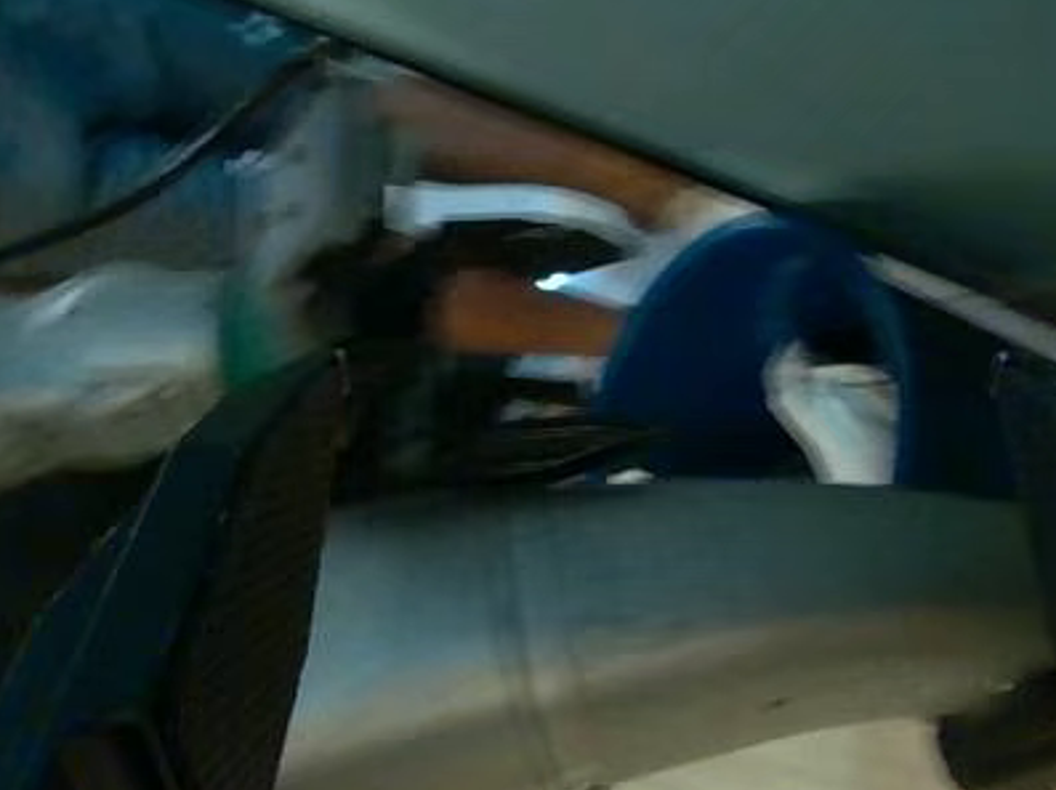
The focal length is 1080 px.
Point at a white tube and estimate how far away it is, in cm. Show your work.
Pixel: (522, 650)
Edges: (627, 487), (662, 766)
Apparent size = √((662 - 627)² + (766 - 487)²) = 281 px
Physical size ≈ 8.1 cm
Distance from the camera = focal length · physical size / apparent size = 1080 · 8.1 / 281 = 31.1 cm
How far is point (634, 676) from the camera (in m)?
0.301
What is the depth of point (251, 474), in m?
0.081
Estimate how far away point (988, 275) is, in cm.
80.7
